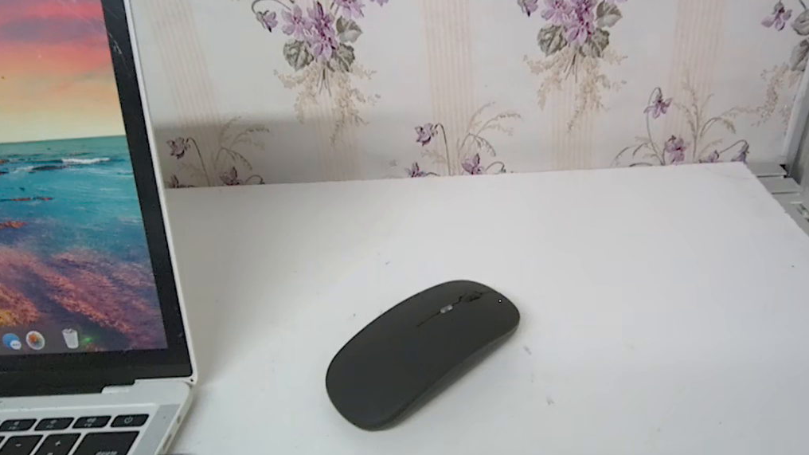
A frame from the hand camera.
1. width of the black mouse?
approx. 5.2cm
2. From end to end, how long is the black mouse?
approx. 10.7cm
3. From the camera, how far is the black mouse?
approx. 28.4cm
